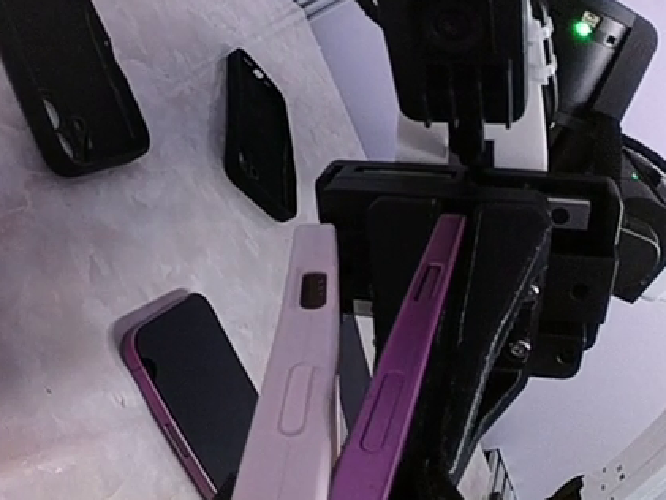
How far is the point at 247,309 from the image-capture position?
13.00 inches

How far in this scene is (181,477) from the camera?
225 mm

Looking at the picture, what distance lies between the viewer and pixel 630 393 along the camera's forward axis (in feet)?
2.328

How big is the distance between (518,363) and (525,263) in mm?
40

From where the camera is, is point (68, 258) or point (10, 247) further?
point (68, 258)

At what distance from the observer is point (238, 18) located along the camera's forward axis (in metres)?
0.505

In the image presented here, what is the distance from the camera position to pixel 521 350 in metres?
0.159

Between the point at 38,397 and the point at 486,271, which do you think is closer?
the point at 486,271

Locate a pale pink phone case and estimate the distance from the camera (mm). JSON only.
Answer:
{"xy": [293, 437], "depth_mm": 78}

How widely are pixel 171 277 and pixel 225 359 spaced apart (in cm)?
5.0

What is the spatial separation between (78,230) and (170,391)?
0.265ft

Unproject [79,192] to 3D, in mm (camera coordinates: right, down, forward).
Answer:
(-115, -25, 236)

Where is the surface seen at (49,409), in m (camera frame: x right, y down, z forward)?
(-0.102, 0.059, 0.179)

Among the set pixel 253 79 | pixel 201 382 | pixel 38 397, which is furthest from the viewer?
pixel 253 79

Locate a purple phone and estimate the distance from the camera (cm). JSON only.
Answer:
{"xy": [404, 374], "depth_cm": 9.1}

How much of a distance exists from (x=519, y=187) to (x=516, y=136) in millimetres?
16

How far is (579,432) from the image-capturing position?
738mm

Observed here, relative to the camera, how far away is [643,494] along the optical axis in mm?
496

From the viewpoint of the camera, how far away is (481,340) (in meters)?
0.125
